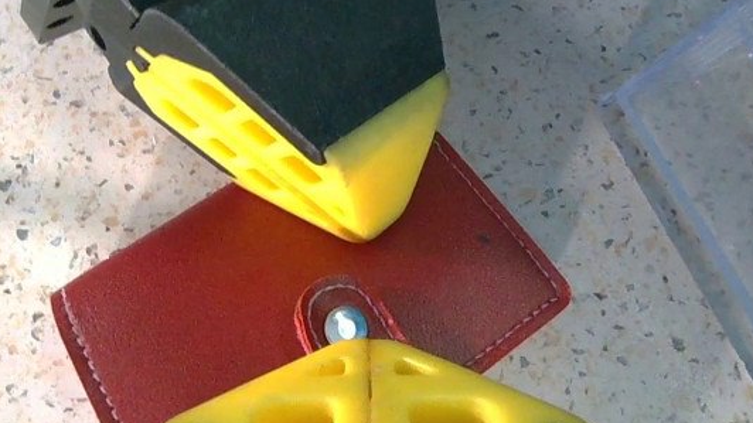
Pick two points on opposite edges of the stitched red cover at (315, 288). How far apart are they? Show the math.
True size ≈ 11.0 cm
Edge pixels: (69, 354), (525, 233)
Apparent size = √((525 − 69)² + (354 − 233)²) = 472 px
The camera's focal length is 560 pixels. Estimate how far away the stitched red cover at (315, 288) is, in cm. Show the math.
Depth = focal length × true size ÷ apparent size = 560 × 11.0 ÷ 472 = 13.1 cm
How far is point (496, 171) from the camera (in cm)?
16.2
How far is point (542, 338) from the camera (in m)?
0.15
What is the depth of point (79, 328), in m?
0.12
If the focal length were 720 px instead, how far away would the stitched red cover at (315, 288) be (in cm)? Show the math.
Depth = focal length × true size ÷ apparent size = 720 × 11.0 ÷ 472 = 16.8 cm
